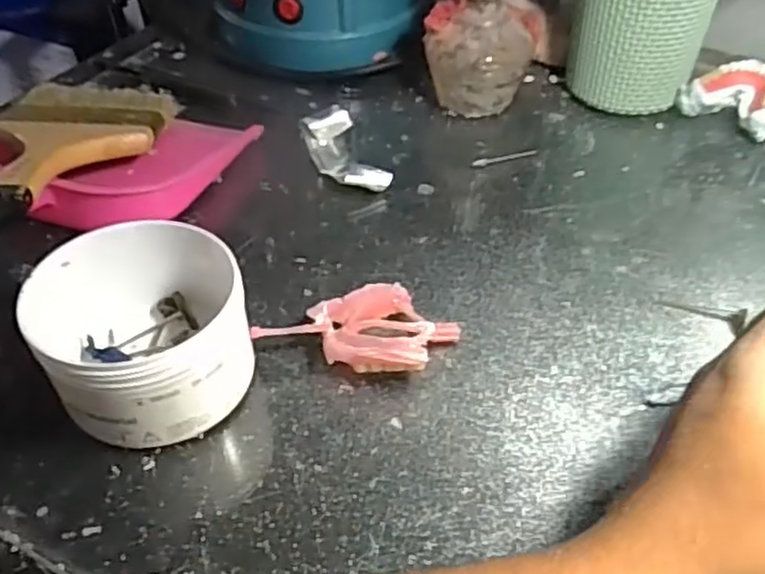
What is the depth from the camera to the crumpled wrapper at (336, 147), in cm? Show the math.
Edge pixels: (321, 111), (379, 193)
Real size across the line of sight ≈ 6.6 cm
Apparent size = √((379 − 321)² + (193 − 111)²) = 100 px
Focal length ≈ 720 px
Distance = focal length × real size / apparent size = 720 × 6.6 / 100 = 47.5 cm
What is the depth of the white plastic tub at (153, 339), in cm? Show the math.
Edge pixels: (20, 334), (251, 334)
Real size across the line of sight ≈ 10.9 cm
Apparent size = 251 − 20 = 231 px
Distance = focal length × real size / apparent size = 720 × 10.9 / 231 = 34.0 cm
